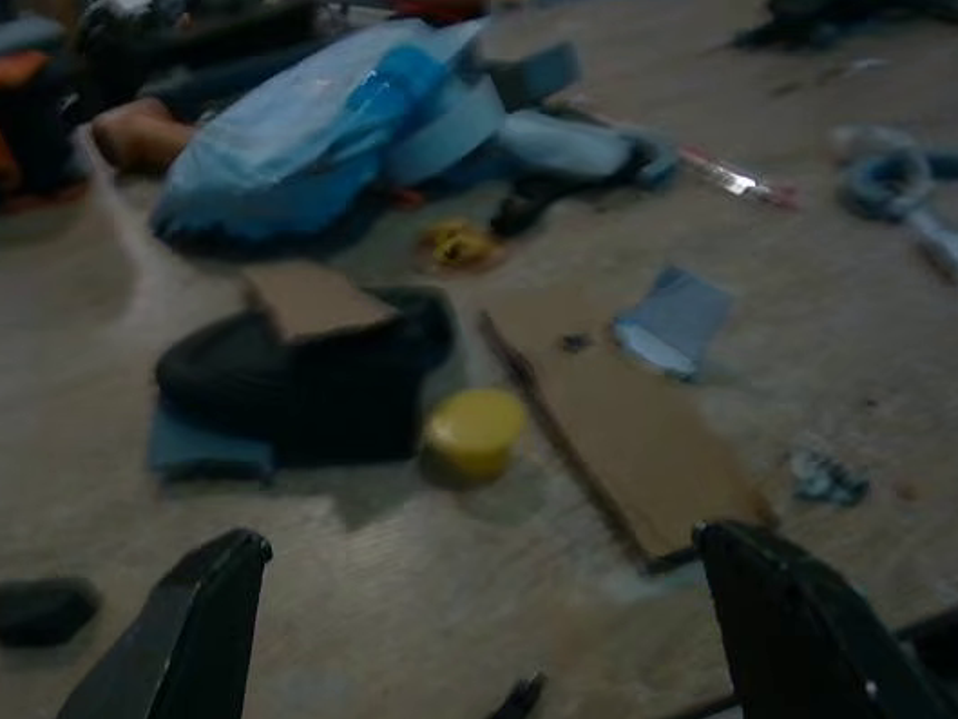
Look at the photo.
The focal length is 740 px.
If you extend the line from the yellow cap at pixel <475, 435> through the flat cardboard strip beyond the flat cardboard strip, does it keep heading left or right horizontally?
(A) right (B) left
A

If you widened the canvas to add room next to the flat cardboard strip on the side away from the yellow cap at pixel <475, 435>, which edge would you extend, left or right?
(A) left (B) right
B

